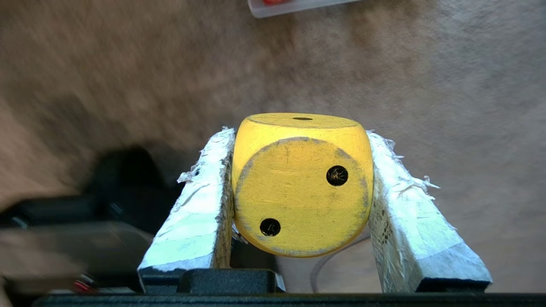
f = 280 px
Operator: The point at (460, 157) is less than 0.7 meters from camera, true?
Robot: yes
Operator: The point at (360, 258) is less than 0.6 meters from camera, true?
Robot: no
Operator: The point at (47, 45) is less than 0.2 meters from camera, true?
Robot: no
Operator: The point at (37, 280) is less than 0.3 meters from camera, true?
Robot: no
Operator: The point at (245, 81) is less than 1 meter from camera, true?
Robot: yes
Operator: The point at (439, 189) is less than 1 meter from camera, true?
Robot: yes
